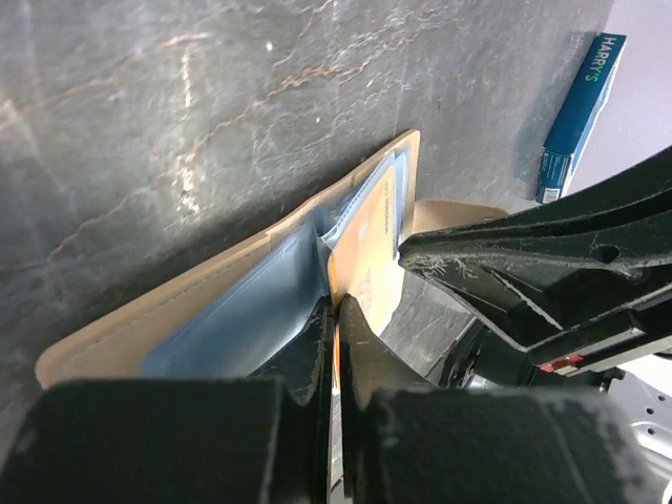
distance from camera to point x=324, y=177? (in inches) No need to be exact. 6 inches
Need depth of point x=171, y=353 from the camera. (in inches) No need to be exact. 4 inches
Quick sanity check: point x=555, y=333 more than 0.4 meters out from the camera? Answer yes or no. no
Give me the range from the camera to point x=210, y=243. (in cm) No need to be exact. 11 centimeters
